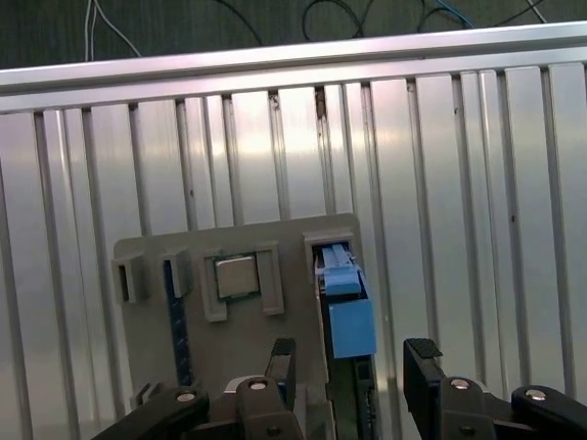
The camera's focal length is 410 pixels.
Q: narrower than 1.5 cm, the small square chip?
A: No.
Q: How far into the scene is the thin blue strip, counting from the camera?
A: 32.2 cm.
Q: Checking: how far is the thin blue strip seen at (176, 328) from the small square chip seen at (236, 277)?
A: 6.2 cm.
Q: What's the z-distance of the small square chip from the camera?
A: 33.2 cm.
